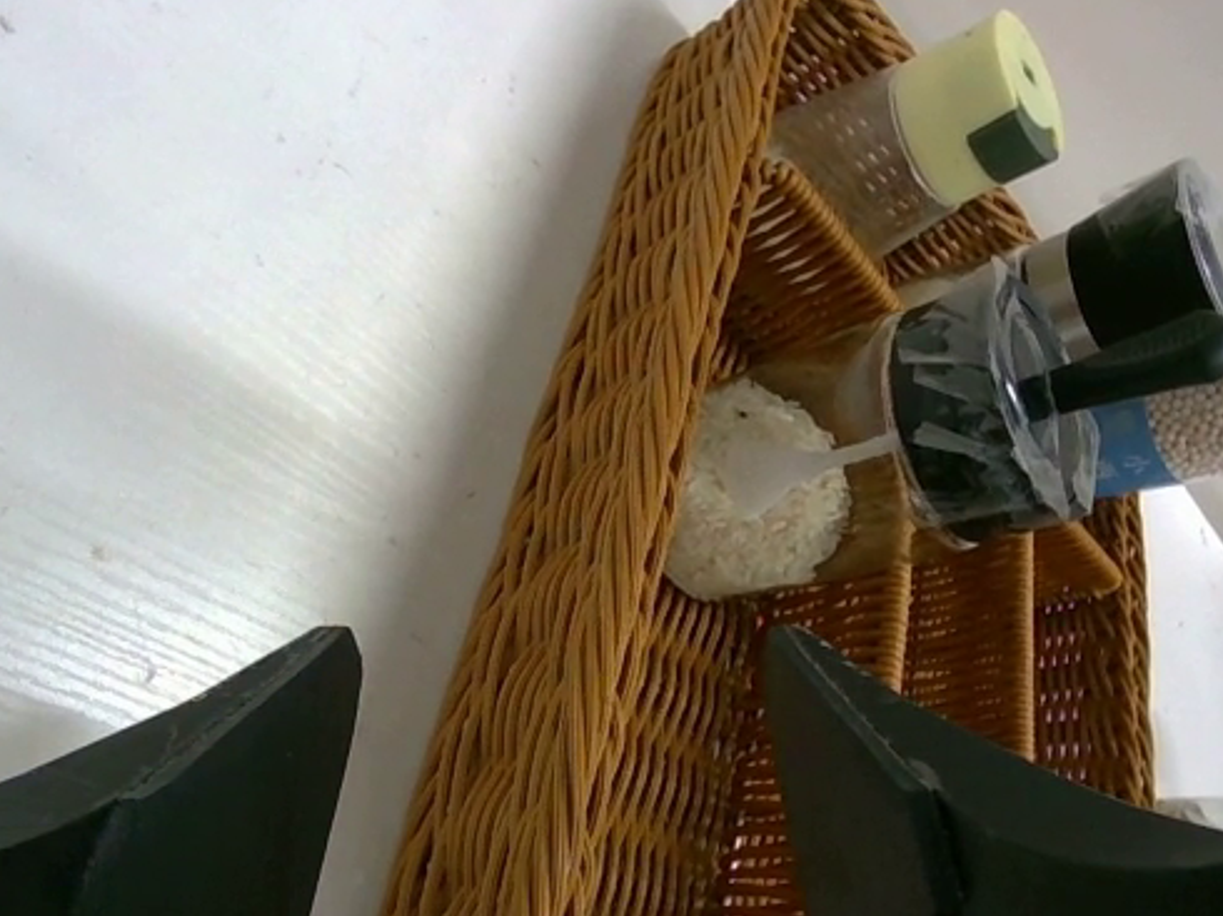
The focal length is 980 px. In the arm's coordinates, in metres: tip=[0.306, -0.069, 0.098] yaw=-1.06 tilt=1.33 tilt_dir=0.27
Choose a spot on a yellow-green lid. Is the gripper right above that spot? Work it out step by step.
Yellow-green lid: pixel (974, 101)
Spot straight below the gripper: (284, 717)
Offset right in the image ≈ 0.131 m
Offset up in the image ≈ 0.179 m
Image right, in the arm's axes = (cos(yaw), sin(yaw)) = (cos(-1.06), sin(-1.06)) = (0.489, -0.872)
Image up, in the arm's axes = (-sin(yaw), cos(yaw)) = (0.872, 0.489)
Move = offset right · image right + offset up · image up = 0.131 · (0.489, -0.872) + 0.179 · (0.872, 0.489) = (0.220, -0.027) m
New position = tip + move = (0.306, -0.069) + (0.220, -0.027) = (0.526, -0.096) m
Length of the move = √(0.220² + (-0.027)²) = 0.222 m
Lined up (within 0.02 m)? 0.222 ≥ 0.02, so no
